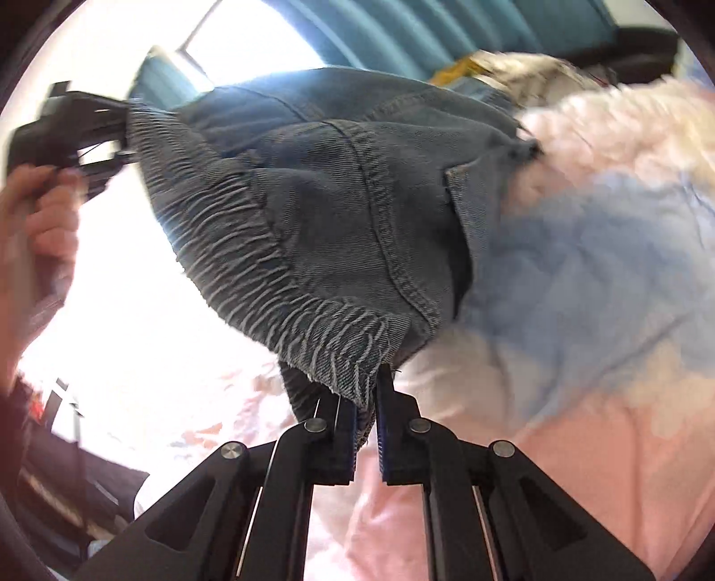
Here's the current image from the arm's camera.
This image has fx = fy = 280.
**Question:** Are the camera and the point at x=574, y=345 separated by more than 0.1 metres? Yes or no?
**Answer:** Yes

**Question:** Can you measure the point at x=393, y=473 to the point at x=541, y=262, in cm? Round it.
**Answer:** 20 centimetres

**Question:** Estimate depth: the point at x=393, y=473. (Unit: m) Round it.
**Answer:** 0.06 metres

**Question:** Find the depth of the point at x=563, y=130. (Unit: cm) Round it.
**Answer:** 25 centimetres

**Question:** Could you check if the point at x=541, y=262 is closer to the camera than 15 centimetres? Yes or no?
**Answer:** No

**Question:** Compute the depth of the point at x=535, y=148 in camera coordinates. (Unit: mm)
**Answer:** 270 millimetres

